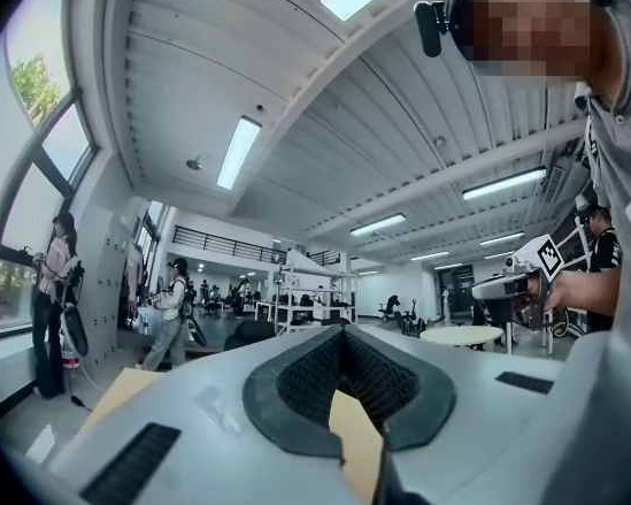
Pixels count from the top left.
Input: Tell me the distance from the viewpoint to the spot at (395, 123). (Unit: metres)
Output: 1.39 meters.
Input: Please compare the spot at (282, 188) and the spot at (318, 229) and say which is nearer to the camera.
Output: The spot at (282, 188).
Input: Which is nearest the camera out of the spot at (397, 184) and the spot at (344, 297)?
Output: The spot at (397, 184).
Input: whether the spot at (430, 176) is farther from the viewer than the spot at (269, 208)
True or false?
Output: False.
Input: Can you measure the spot at (395, 123) to the spot at (282, 188) in metres?
Output: 1.90 meters.
